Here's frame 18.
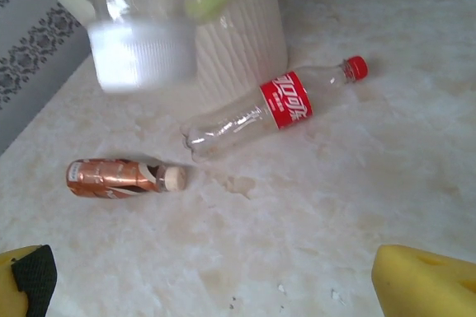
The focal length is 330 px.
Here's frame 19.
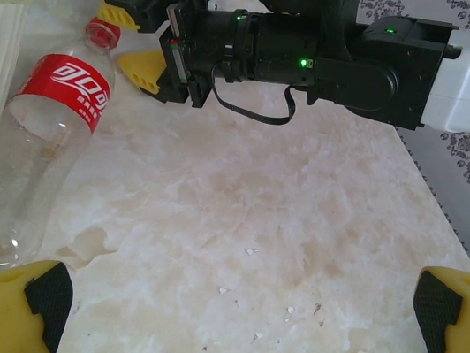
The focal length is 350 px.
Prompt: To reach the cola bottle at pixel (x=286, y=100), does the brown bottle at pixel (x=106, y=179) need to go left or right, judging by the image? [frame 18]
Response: Right

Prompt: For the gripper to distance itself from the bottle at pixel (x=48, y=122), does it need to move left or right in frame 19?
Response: Right

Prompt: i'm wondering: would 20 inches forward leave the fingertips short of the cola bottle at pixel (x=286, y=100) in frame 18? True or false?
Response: False

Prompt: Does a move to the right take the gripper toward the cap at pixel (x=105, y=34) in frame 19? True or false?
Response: False

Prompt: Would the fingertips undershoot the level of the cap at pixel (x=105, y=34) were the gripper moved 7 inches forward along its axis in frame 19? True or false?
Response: True

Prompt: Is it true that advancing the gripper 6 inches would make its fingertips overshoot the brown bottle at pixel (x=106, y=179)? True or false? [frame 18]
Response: False

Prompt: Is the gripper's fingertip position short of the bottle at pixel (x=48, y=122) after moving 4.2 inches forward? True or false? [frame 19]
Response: True

